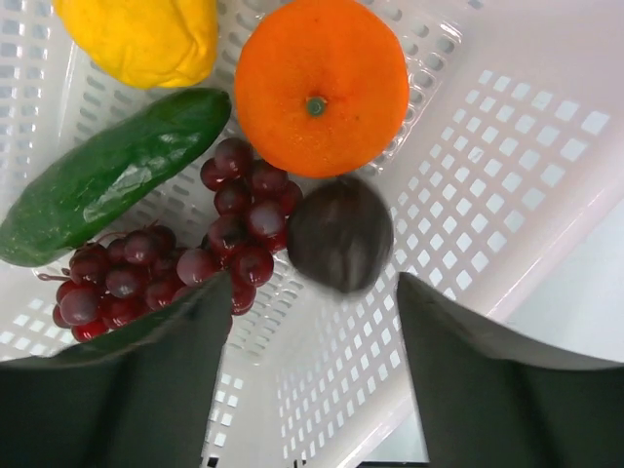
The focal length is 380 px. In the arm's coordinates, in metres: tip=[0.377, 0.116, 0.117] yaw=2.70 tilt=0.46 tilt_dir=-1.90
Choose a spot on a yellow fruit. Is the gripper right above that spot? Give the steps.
Yellow fruit: pixel (148, 43)
Spot straight below the gripper: (316, 232)
Gap right in the picture ≈ -0.067 m
Gap up in the picture ≈ 0.086 m
Picture right, in the arm's axes = (cos(yaw), sin(yaw)) = (cos(2.70), sin(2.70)) = (-0.904, 0.427)
Picture up, in the arm's axes = (-sin(yaw), cos(yaw)) = (-0.427, -0.904)
Move = gap right × picture right + gap up × picture up = -0.067 × (-0.904, 0.427) + 0.086 × (-0.427, -0.904) = (0.024, -0.106) m
Goal = tip + move = (0.377, 0.116) + (0.024, -0.106) = (0.401, 0.010) m
Length of the move = √(0.024² + (-0.106)²) = 0.109 m
Lined up (within 0.02 m)? 0.109 ≥ 0.02, so no
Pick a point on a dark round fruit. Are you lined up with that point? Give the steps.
Dark round fruit: pixel (341, 234)
Spot straight below the gripper: (316, 232)
Gap right in the picture ≈ 0.012 m
Gap up in the picture ≈ 0.000 m
Picture right, in the arm's axes = (cos(yaw), sin(yaw)) = (cos(2.70), sin(2.70)) = (-0.904, 0.427)
Picture up, in the arm's axes = (-sin(yaw), cos(yaw)) = (-0.427, -0.904)
Move = gap right × picture right + gap up × picture up = 0.012 × (-0.904, 0.427) + 0.000 × (-0.427, -0.904) = (-0.011, 0.005) m
Goal = tip + move = (0.377, 0.116) + (-0.011, 0.005) = (0.366, 0.121) m
Length of the move = √((-0.011)² + 0.005²) = 0.012 m
Lined up (within 0.02 m)? 0.012 < 0.02, so yes
